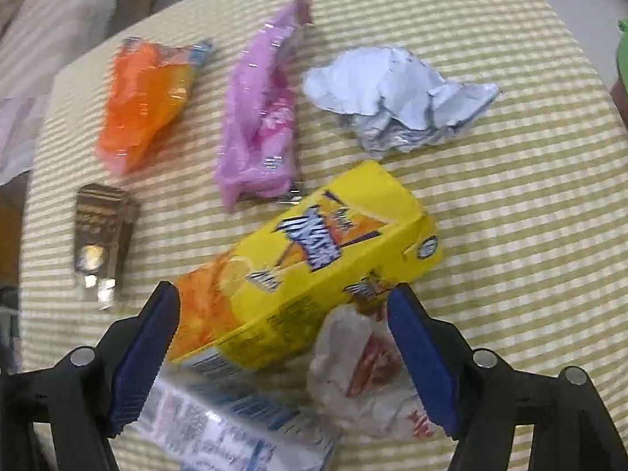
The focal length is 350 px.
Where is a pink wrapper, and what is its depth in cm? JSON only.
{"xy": [263, 120], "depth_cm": 20.5}
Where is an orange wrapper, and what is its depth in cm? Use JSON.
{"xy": [147, 97], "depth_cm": 22.1}
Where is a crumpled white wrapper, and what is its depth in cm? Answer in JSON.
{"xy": [356, 374], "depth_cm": 12.0}
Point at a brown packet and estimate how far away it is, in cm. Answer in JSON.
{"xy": [100, 232], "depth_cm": 22.2}
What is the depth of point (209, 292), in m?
0.164
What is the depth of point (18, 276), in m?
0.405
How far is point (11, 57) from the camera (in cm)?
66.1
